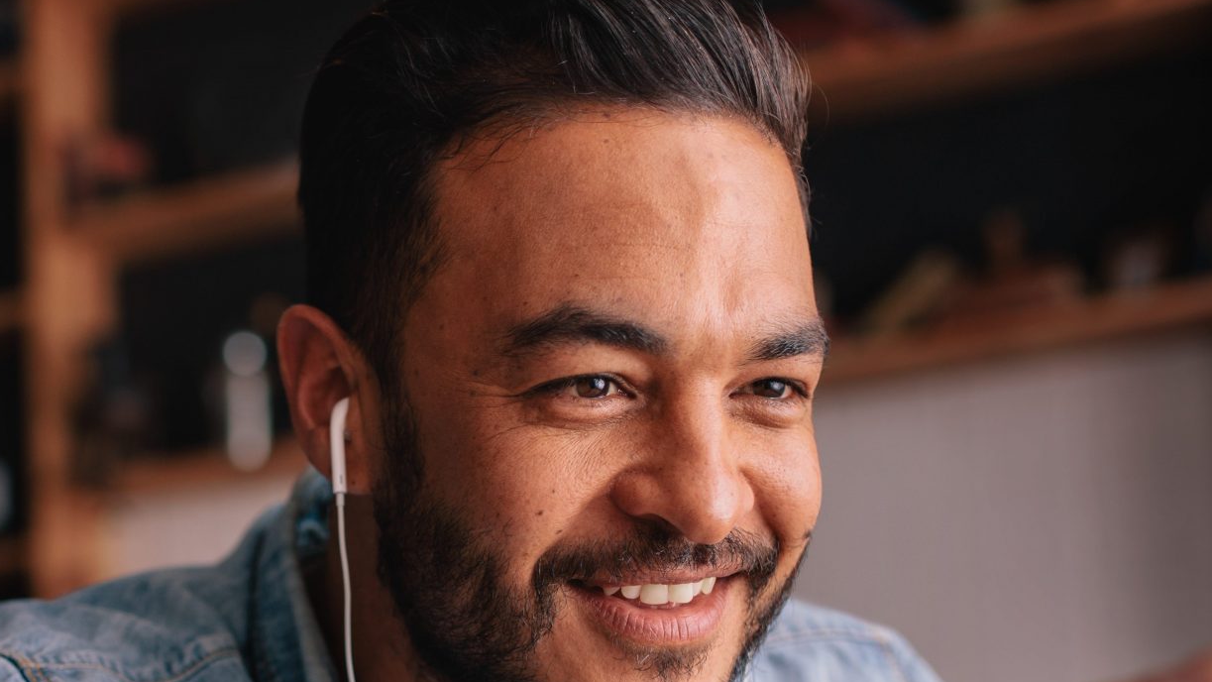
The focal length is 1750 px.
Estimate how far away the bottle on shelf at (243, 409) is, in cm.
356.6
